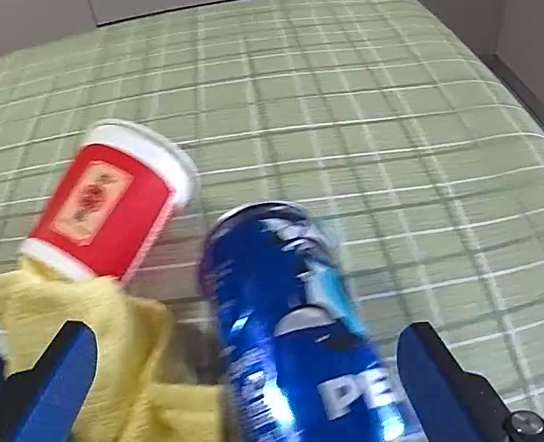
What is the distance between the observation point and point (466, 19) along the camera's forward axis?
62.89 inches

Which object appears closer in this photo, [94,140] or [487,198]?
[94,140]

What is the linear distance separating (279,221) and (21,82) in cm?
34.4

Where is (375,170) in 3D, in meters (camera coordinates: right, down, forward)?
(0.061, -0.029, 0.262)

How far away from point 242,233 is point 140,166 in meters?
0.065

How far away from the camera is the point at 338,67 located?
33.7 cm

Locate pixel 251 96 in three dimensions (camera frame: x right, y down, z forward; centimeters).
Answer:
(-1.4, -8.9, 31.8)

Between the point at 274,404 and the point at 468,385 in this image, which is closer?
the point at 468,385

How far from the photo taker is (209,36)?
0.385 meters

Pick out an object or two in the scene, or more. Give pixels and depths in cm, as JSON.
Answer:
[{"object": "blue Pepsi can", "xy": [300, 347], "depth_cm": 13.0}, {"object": "yellow cloth", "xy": [123, 355], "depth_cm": 14.7}, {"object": "red paper cup", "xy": [108, 207], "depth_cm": 18.6}]

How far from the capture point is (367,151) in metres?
0.273

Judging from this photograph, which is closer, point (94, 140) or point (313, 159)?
point (94, 140)

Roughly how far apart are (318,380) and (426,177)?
0.556ft

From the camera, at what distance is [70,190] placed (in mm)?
190

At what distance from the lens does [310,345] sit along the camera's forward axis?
0.425 feet

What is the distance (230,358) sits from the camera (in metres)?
0.140

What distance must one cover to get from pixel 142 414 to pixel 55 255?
76mm

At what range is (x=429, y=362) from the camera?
3.68 inches
